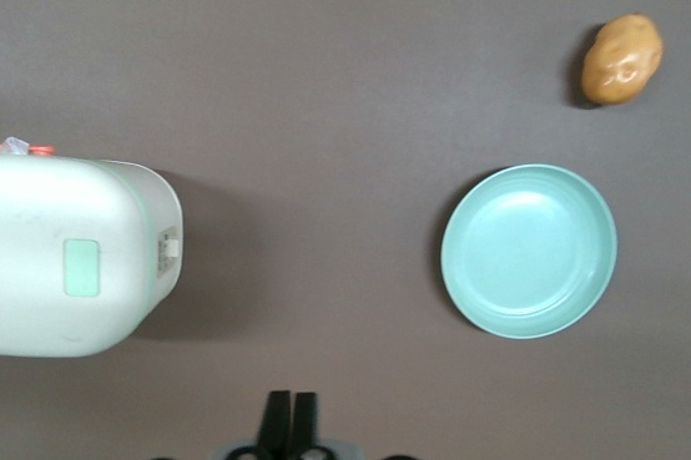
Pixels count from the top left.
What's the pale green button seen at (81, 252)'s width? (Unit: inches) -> 1.0 inches, roughly.
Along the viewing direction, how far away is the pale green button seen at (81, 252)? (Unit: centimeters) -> Maybe 36.2 centimeters.
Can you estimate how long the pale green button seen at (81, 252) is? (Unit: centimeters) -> Maybe 4.4 centimeters.
